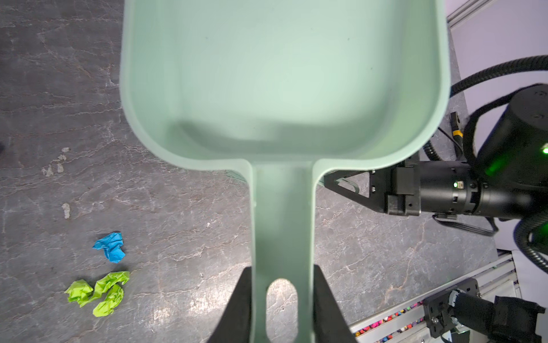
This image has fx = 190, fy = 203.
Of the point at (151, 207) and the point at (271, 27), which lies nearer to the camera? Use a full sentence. Comparing how far the point at (151, 207) and the point at (271, 27) are from the camera, the nearer is the point at (271, 27).
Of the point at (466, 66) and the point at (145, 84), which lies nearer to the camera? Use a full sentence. Comparing how far the point at (466, 66) and the point at (145, 84) are from the camera, the nearer is the point at (145, 84).
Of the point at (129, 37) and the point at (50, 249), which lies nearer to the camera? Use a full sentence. Comparing how far the point at (129, 37) and the point at (50, 249) are from the camera, the nearer is the point at (129, 37).
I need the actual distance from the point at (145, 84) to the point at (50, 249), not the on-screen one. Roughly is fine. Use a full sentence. As the crow flies, the point at (145, 84) to the point at (50, 249) is 26 cm.
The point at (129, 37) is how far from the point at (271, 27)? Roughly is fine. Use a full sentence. The distance separating the point at (271, 27) and the point at (129, 37) is roughly 7 cm.
